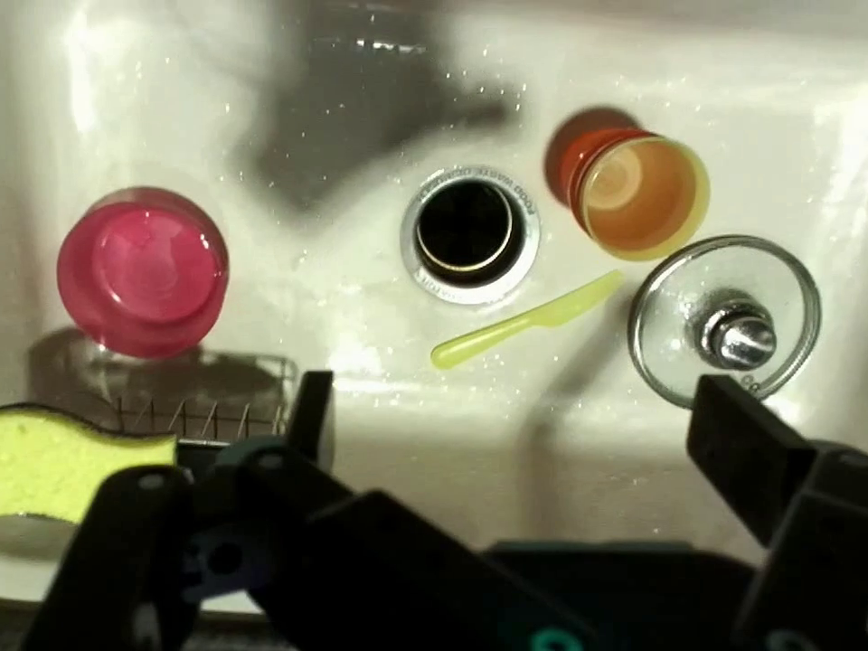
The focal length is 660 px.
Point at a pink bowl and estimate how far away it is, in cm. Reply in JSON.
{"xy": [150, 270], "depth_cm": 52.9}
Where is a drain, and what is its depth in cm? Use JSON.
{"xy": [470, 235], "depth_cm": 54.8}
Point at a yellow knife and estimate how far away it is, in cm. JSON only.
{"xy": [527, 321], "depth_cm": 56.3}
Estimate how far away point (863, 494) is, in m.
0.105
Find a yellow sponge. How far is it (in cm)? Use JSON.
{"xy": [61, 461], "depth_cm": 40.7}
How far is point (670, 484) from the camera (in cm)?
60.1
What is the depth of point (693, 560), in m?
0.094
